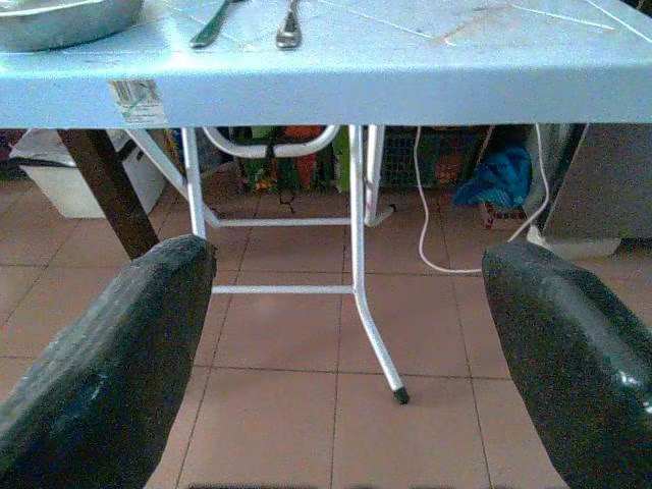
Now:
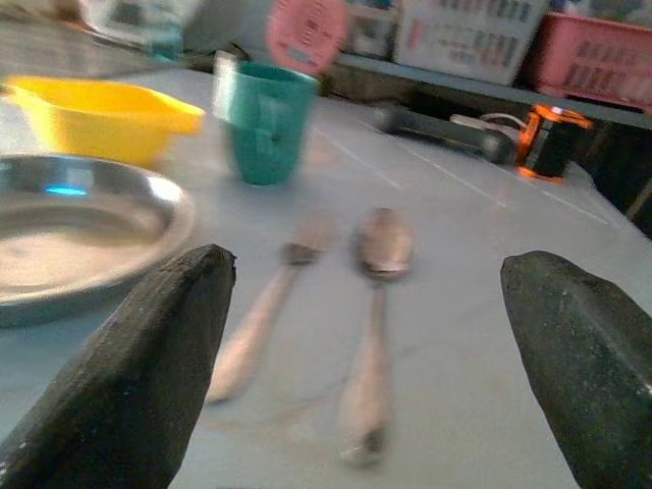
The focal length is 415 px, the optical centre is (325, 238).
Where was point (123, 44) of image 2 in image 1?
out of view
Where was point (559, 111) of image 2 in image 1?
out of view
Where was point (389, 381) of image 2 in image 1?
[301, 24]
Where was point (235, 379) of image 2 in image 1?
[206, 37]
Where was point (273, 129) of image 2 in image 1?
out of view
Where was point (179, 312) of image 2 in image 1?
on the gripper
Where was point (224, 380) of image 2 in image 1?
[200, 38]
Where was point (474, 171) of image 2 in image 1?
out of view
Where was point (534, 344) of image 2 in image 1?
on the gripper
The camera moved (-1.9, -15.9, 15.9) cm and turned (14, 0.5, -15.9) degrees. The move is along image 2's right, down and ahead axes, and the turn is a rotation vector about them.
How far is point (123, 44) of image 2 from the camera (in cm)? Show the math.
In image 1: out of view, so can't triangulate
Estimated depth ≈ 94.8 cm
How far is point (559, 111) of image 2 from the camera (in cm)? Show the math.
In image 1: out of view, so can't triangulate
Estimated depth ≈ 55.6 cm
